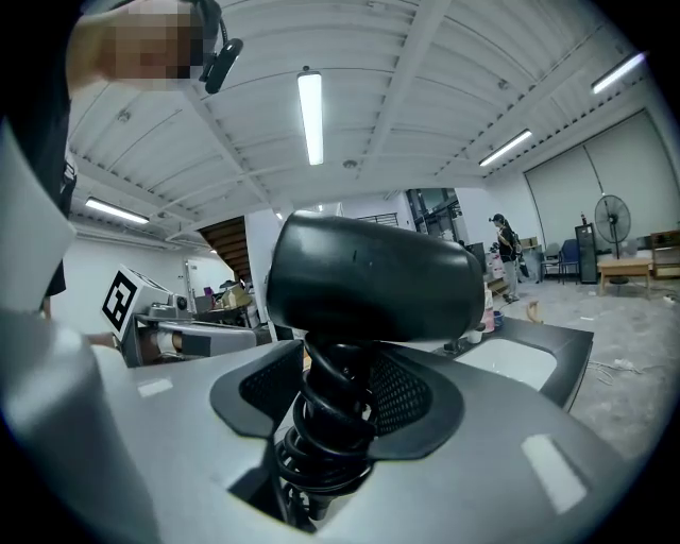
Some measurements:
Taking 4 m as the threshold, is the spot at pixel [278, 181] beyond it from the camera? True or false?
false
Say the depth of the spot at pixel [242, 322].
around 2.95 m
What's the range from the camera to the spot at pixel [227, 184]?
around 2.30 m
Which has more distance from the camera: the spot at pixel [354, 170] or the spot at pixel [334, 316]?
the spot at pixel [354, 170]
What's the depth to the spot at pixel [284, 251]?
around 0.08 m
Depth to the spot at pixel [284, 288], please.
around 0.08 m
What is the direct line distance between the spot at pixel [227, 184] and the spot at pixel [334, 316]?
around 3.30 m
